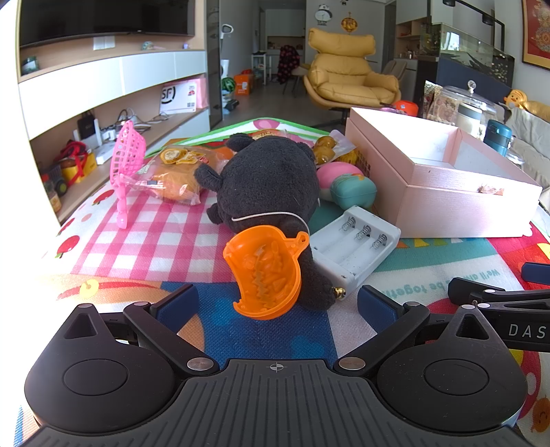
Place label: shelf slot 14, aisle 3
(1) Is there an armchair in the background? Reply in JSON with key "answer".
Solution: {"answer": "yes"}
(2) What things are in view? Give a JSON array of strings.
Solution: ["black plush toy", "orange plastic toy", "pale pink bin", "white rectangular object", "wrapped food pack", "pink perforated plastic item", "game controller", "black gripper", "patterned tablecloth", "tan armchair", "shelves"]
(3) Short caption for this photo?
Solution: Cluttered table with toys and a gripper
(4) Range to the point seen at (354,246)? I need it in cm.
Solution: 17.5 centimeters
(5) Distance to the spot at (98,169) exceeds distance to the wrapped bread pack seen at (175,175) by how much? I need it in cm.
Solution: 74.1 centimeters
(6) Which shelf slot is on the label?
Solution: The label gives shelf slot 14.
